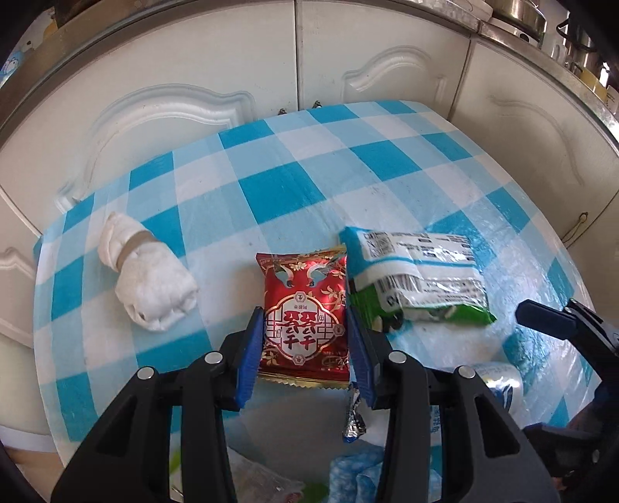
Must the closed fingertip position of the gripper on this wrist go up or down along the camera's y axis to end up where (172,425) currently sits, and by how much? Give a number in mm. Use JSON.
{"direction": "down", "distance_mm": 68}

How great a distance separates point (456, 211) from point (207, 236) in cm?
21.2

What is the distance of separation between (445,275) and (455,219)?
7.5 cm

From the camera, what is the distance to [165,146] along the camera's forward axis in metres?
0.221

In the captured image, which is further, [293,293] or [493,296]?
[493,296]

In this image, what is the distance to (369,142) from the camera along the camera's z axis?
9.02 inches

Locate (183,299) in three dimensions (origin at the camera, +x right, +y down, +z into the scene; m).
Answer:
(-0.069, 0.026, 0.118)

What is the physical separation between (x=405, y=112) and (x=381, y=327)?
313 millimetres

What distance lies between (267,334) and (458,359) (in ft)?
0.395

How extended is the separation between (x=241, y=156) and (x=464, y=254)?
21.1 centimetres

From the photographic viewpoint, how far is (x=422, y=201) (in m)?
0.186

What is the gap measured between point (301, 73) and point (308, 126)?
0.267 feet

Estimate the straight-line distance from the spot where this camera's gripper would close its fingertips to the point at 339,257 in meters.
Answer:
0.038

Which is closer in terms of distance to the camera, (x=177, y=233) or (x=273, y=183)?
(x=177, y=233)

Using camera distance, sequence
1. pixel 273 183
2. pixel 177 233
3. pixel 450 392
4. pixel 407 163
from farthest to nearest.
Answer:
pixel 407 163 > pixel 273 183 > pixel 177 233 > pixel 450 392

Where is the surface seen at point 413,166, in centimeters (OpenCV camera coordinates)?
(10.8, -8.6, 21.1)

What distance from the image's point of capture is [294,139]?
0.747 ft

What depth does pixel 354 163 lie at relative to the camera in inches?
8.19

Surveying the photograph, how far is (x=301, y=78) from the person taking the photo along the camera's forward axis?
242mm

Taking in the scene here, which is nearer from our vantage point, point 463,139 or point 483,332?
point 483,332

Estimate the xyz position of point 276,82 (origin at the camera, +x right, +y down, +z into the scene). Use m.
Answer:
(-0.036, -0.205, 0.231)

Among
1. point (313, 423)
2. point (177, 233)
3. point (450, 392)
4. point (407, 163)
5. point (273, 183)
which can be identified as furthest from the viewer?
point (407, 163)

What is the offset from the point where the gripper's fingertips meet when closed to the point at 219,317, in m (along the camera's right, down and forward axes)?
(-0.052, 0.004, 0.002)

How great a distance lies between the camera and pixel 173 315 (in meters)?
0.121

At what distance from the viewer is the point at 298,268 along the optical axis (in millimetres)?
127

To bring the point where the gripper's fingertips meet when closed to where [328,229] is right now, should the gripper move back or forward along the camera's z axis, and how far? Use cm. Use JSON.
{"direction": "forward", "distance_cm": 3.7}

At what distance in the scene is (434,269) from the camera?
0.132 meters
